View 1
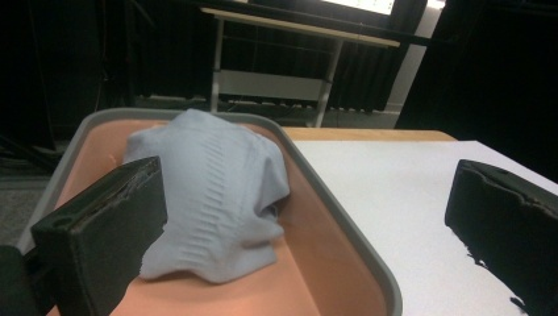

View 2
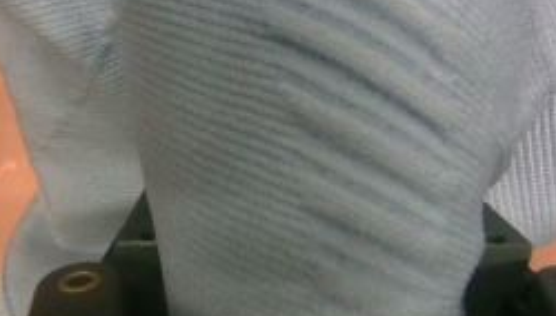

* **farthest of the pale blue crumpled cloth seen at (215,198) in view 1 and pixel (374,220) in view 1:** Pixel (374,220) in view 1
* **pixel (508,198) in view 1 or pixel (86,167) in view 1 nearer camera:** Pixel (508,198) in view 1
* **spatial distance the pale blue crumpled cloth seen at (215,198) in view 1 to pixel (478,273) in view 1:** 0.297 m
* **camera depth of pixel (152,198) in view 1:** 0.079 m
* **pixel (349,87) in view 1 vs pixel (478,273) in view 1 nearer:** Pixel (478,273) in view 1
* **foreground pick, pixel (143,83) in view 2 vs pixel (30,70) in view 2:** Pixel (143,83) in view 2
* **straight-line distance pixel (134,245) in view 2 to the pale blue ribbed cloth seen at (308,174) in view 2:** 0.032 m
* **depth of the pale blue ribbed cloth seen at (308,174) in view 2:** 0.061 m
